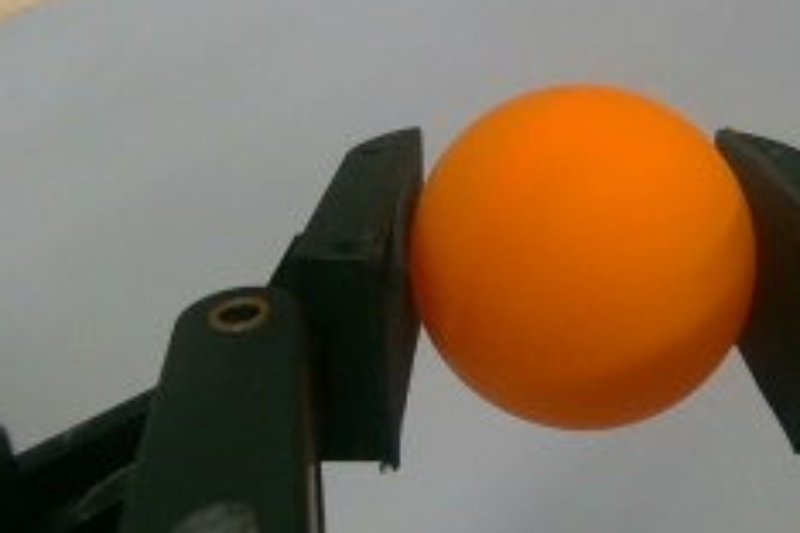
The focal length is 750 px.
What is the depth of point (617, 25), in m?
0.36
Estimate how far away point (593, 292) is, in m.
0.08
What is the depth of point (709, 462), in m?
0.25
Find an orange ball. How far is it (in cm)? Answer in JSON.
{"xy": [579, 251], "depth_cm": 7.9}
